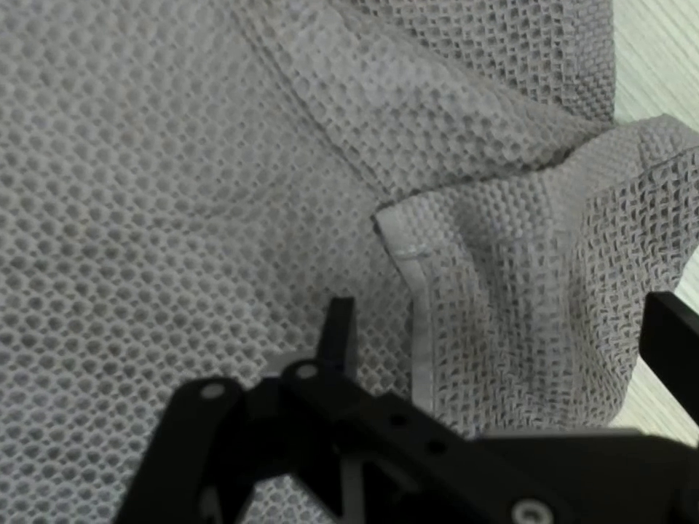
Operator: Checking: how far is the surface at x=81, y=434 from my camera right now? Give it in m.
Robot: ~0.179 metres
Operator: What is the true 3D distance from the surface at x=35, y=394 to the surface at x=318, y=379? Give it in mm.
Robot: ~111 millimetres
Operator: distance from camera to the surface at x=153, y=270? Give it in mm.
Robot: ~173 millimetres
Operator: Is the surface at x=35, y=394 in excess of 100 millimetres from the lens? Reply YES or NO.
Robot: YES
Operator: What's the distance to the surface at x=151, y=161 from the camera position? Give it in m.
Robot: ~0.165 metres
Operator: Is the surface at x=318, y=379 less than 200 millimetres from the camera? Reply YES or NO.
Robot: YES
